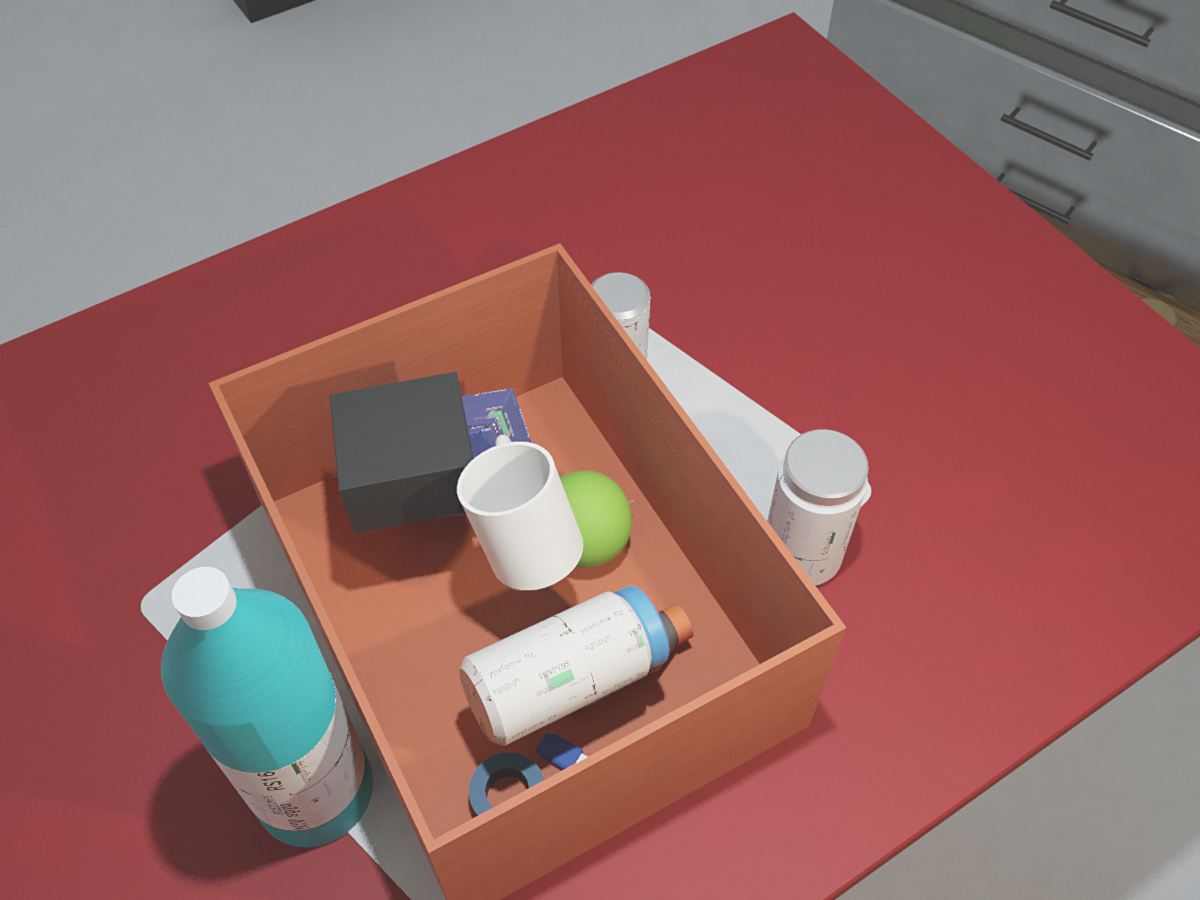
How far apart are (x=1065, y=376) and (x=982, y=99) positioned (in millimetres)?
816

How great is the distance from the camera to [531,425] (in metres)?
1.08

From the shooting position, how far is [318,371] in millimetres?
943

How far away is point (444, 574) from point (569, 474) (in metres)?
0.14

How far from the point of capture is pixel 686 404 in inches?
43.35

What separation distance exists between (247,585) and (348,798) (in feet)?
0.76

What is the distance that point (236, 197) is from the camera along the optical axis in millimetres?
2476

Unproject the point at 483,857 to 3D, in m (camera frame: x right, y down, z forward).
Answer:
(-0.074, 0.259, 0.758)

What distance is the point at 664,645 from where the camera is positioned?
33.64 inches

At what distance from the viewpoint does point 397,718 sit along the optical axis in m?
0.92

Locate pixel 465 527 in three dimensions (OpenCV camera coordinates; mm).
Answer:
(-115, 66, 1022)

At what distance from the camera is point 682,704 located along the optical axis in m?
0.93

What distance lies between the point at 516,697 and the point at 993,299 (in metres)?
0.66

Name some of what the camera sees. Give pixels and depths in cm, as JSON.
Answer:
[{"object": "box", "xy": [400, 451], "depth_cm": 86.2}]

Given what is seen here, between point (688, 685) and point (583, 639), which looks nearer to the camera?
point (583, 639)

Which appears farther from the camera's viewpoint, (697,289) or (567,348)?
(697,289)

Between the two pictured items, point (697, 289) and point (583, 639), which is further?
point (697, 289)

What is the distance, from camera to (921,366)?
1130mm
